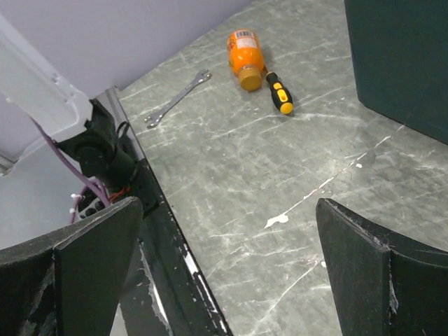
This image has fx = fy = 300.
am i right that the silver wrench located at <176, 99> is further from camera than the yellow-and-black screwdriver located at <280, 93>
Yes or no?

yes

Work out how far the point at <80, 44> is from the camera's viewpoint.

651 mm

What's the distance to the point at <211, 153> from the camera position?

515 mm

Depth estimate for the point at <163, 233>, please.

462 mm

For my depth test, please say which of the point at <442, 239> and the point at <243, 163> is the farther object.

the point at <243, 163>

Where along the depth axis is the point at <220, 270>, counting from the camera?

397 mm

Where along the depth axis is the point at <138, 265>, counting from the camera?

441 mm

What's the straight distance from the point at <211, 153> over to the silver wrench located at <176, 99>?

178 mm

